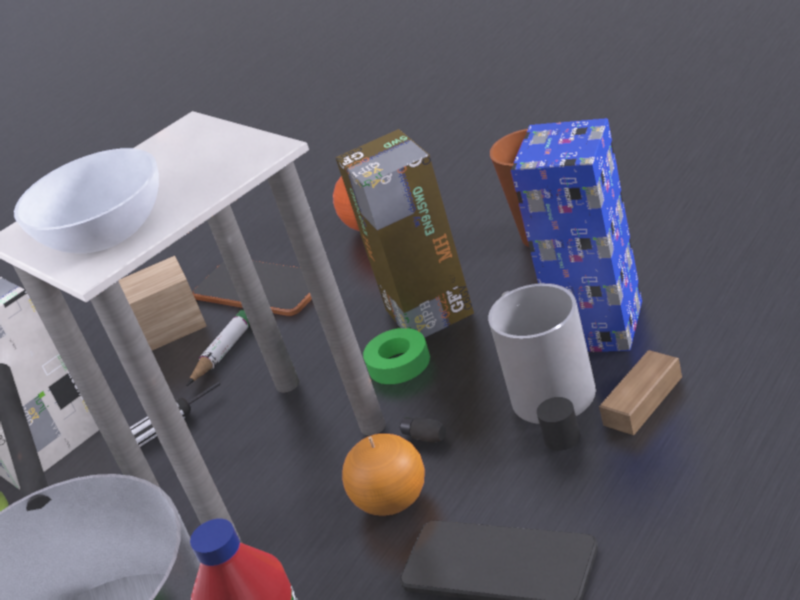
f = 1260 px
the bowl near (90,198) distance to camera	1.0 m.
the block near (162,303) distance to camera	1.3 m.
the box near (580,226) distance to camera	1.1 m.
the point at (421,368) distance to camera	1.2 m.
the point at (217,300) distance to camera	1.4 m.
